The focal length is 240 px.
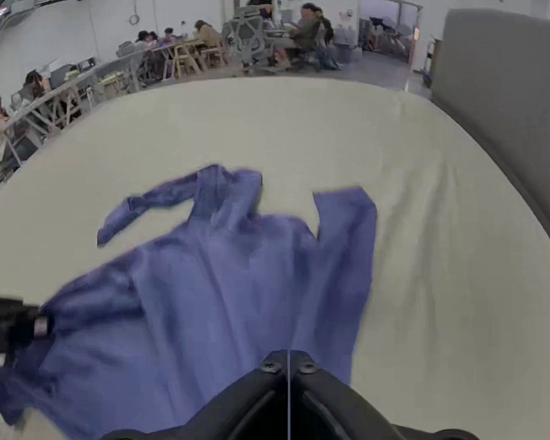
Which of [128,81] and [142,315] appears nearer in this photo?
[142,315]

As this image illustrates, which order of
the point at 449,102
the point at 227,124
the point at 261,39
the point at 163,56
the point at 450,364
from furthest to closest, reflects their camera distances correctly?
1. the point at 163,56
2. the point at 261,39
3. the point at 449,102
4. the point at 227,124
5. the point at 450,364

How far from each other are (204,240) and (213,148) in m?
0.271

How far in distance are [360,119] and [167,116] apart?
60.6 cm

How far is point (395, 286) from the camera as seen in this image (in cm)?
25.1

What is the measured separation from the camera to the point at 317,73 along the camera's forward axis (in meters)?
3.554

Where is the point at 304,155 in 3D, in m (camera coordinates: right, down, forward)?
(0.057, -0.128, 0.460)

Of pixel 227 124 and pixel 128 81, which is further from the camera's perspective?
pixel 128 81

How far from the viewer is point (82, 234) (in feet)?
1.099

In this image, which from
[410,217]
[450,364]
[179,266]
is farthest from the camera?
[410,217]

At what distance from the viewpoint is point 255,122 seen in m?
0.595

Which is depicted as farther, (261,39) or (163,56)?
(163,56)

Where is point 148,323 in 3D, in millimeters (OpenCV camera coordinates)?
(-143, 111, 222)

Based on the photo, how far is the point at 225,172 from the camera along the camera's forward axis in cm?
38.8

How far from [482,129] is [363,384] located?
0.847 m

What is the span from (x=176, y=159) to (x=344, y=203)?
0.360 meters

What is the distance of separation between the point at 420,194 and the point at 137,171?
569 millimetres

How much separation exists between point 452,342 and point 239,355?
0.776 ft

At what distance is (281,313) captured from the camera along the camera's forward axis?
228 mm

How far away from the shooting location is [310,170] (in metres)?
0.420

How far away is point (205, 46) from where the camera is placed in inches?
157.89

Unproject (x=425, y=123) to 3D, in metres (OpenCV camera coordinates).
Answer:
(0.493, -0.337, 0.649)

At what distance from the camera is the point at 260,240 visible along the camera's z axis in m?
0.293
